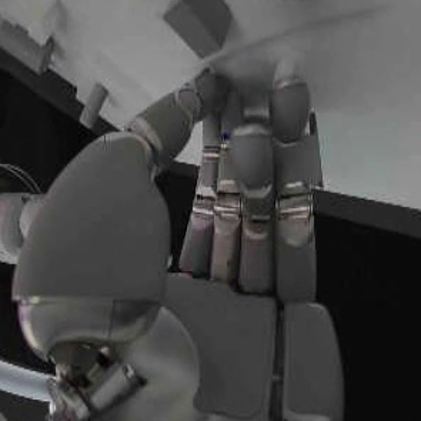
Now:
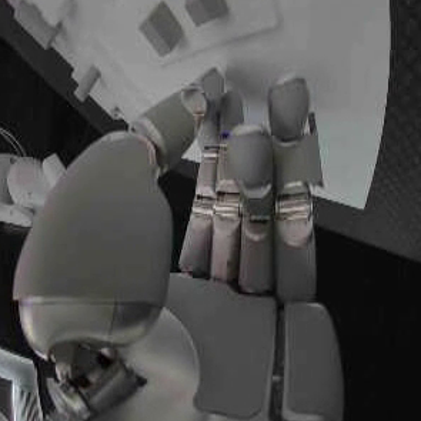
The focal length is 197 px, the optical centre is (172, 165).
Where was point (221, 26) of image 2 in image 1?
[302, 2]
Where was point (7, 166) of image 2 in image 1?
[20, 206]
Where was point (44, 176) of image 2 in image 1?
hidden
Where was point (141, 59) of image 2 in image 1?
[160, 65]
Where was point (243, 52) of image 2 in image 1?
[323, 41]
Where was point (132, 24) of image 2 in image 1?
[144, 19]
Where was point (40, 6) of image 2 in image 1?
[24, 24]
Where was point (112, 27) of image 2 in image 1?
[115, 30]
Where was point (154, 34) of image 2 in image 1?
[192, 24]
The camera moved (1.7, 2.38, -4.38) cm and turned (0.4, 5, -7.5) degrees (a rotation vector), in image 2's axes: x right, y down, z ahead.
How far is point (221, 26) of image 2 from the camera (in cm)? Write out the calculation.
Same point in image 1: (302, 2)
Lens distortion: too large to triangulate
Depth ≈ 9.6 cm
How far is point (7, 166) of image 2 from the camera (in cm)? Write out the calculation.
Same point in image 1: (20, 206)
Lens distortion: too large to triangulate
Depth ≈ 31.8 cm
